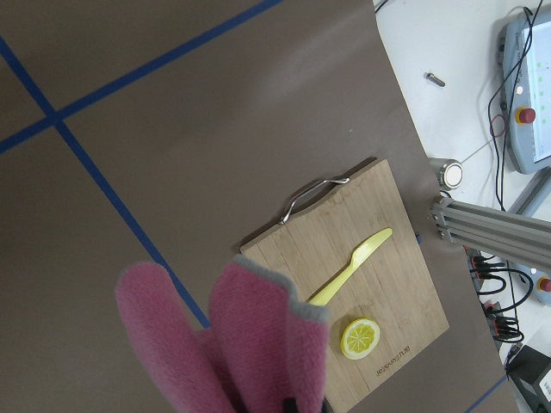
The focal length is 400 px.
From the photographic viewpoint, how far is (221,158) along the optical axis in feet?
1.585

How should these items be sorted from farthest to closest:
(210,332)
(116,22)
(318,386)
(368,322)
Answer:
(368,322)
(116,22)
(210,332)
(318,386)

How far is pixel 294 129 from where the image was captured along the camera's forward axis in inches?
20.19

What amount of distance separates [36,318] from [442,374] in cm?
64.6

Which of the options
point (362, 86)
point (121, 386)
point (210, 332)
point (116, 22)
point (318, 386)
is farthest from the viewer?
point (362, 86)

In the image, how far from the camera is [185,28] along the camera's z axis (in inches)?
17.30

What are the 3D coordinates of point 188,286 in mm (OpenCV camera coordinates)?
(-108, 96, 497)

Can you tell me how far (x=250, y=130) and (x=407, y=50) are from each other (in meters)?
0.359

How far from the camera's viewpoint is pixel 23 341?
1.430ft

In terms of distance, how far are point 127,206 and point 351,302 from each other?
1.102 feet

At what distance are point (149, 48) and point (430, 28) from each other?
0.495m

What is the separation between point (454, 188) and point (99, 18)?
23.73 inches

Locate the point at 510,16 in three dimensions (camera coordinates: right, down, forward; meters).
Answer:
(0.442, -0.362, 0.749)

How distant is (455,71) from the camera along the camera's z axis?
28.45 inches

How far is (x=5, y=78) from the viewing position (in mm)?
385

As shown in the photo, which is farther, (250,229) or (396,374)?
(396,374)

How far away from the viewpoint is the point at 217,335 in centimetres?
19.1

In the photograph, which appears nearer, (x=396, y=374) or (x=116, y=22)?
(x=116, y=22)

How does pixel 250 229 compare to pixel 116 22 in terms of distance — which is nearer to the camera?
pixel 116 22

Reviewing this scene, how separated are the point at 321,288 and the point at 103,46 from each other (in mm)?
395

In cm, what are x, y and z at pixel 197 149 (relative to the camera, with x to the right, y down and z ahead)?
(-9.2, -7.0, 47.0)

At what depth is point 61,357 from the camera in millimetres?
455

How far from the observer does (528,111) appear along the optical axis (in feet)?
2.477
